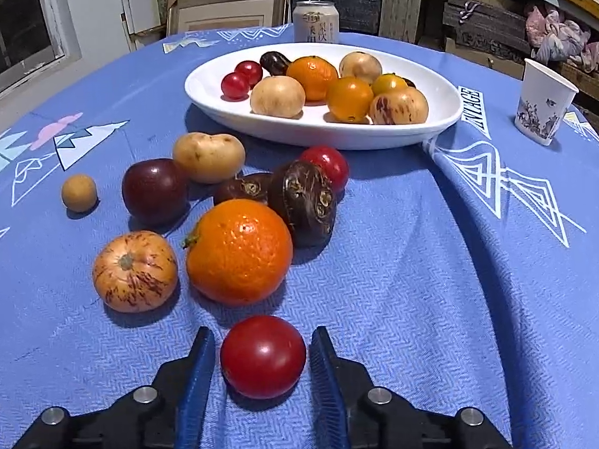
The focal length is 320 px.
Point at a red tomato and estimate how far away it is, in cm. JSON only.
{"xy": [263, 356], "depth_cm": 10.2}
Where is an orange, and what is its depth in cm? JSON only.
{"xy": [239, 252], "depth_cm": 11.9}
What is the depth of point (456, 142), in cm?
22.7
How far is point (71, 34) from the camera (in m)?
0.938
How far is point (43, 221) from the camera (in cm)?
19.9
